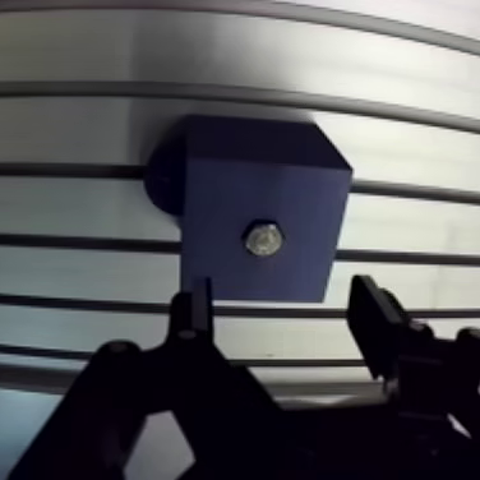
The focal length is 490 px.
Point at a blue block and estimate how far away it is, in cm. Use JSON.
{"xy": [220, 192], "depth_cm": 21.5}
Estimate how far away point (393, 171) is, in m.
0.285
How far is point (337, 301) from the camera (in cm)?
33.2
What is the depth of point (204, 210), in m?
0.219
